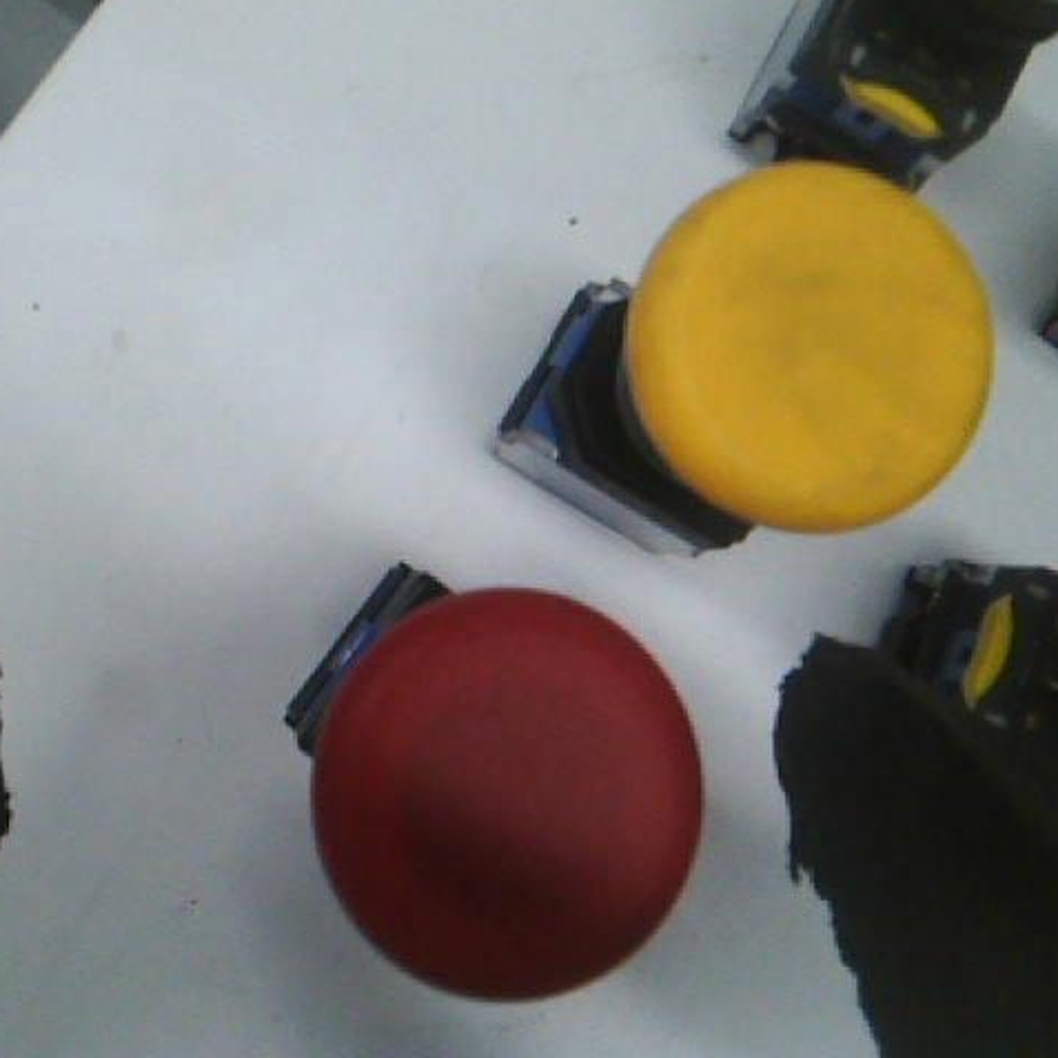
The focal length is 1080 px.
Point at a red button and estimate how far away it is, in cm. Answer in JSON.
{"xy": [506, 788], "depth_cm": 10.4}
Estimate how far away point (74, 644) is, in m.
0.174
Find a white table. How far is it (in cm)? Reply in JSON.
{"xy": [198, 327], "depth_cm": 18.1}
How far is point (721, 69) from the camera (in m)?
0.193
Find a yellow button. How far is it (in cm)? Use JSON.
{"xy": [815, 347], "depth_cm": 11.1}
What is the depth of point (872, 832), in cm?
8.9
